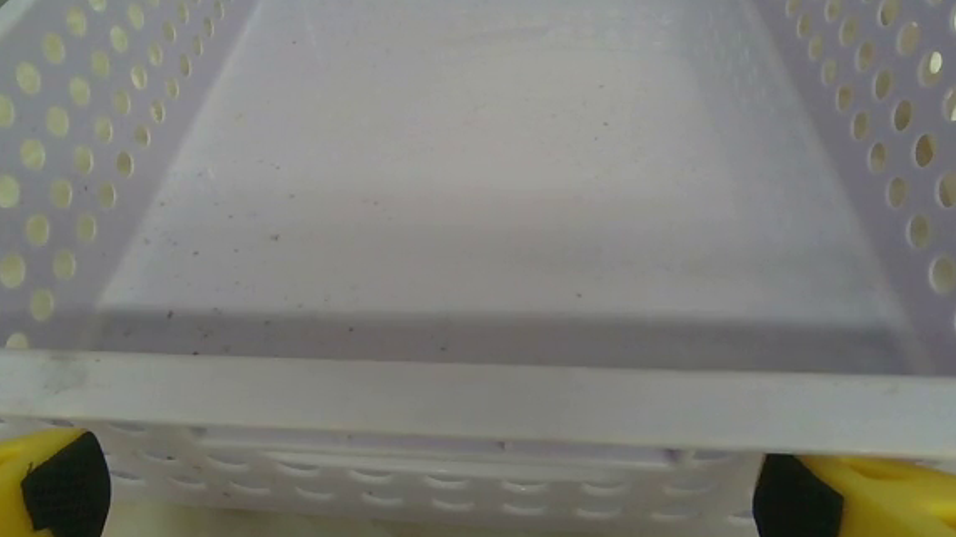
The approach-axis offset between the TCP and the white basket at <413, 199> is five inches.
